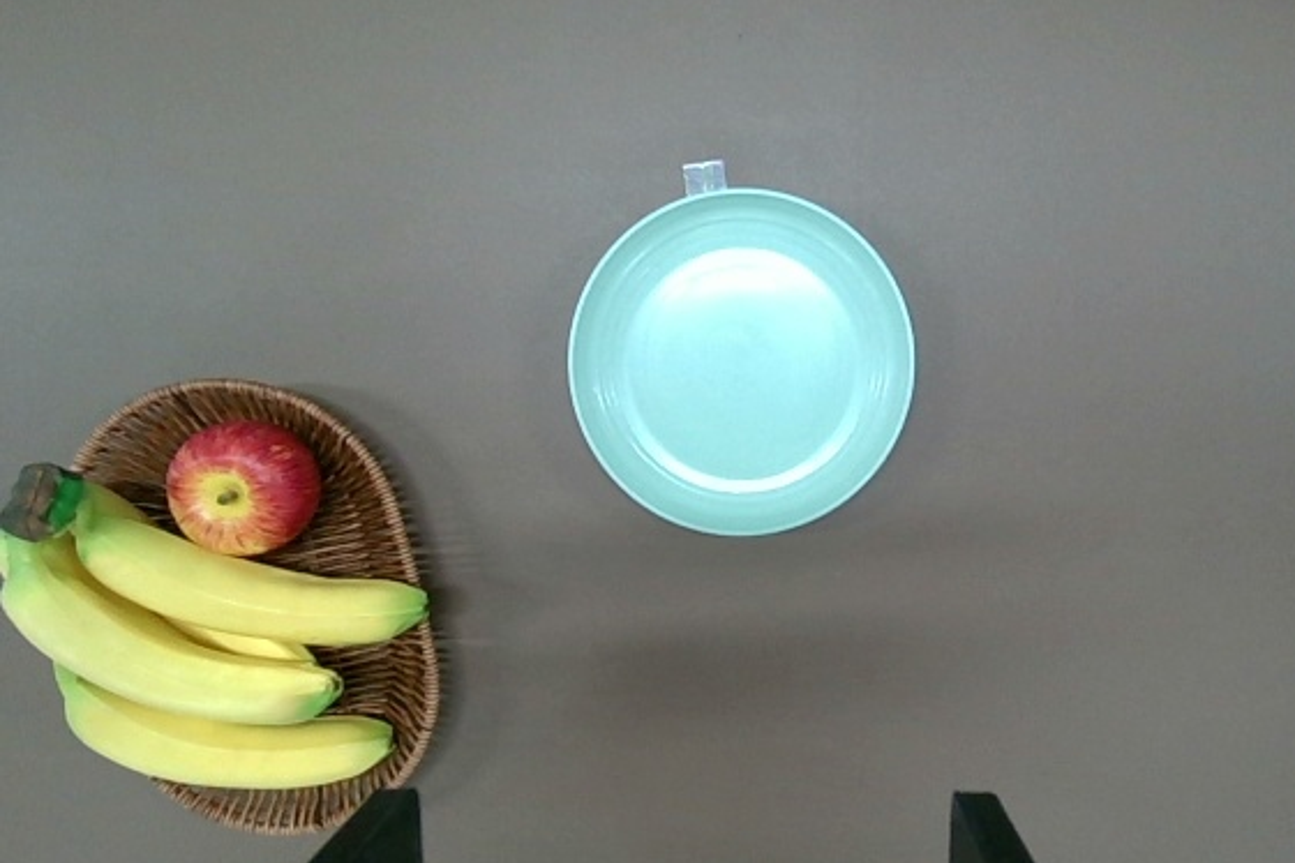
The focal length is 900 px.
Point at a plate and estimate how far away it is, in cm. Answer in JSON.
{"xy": [742, 335], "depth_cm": 52.7}
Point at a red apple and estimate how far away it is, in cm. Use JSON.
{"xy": [243, 483], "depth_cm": 47.7}
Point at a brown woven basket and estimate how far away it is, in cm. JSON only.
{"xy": [356, 536], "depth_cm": 53.7}
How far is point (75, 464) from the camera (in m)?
0.506
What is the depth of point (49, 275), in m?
0.530
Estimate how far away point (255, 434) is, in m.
0.484
